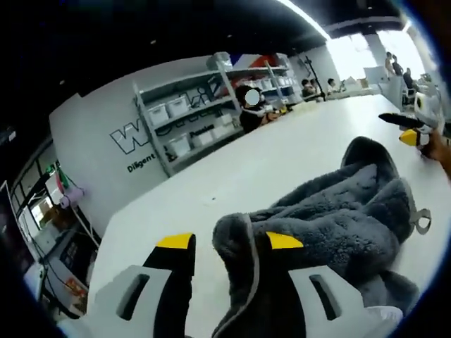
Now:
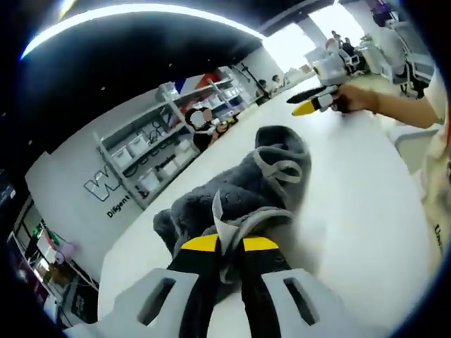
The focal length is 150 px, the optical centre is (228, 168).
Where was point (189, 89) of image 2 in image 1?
[243, 65]
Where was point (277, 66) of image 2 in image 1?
[336, 71]
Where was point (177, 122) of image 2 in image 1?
[224, 94]
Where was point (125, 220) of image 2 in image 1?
[145, 180]
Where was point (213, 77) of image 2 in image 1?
[271, 60]
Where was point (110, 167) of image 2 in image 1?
[143, 121]
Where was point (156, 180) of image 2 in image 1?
[188, 147]
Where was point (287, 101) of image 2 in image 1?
[380, 117]
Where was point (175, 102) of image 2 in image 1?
[227, 74]
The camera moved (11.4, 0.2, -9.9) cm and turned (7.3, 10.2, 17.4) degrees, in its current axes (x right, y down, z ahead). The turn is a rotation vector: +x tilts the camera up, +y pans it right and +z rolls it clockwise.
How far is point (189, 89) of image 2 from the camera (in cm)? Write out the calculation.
Same point in image 1: (243, 65)
Lens distortion: too large to triangulate
Estimated depth ≈ 380.0 cm
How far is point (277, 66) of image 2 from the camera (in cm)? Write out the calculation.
Same point in image 1: (336, 71)
Lens distortion: too large to triangulate
Estimated depth ≈ 463.7 cm
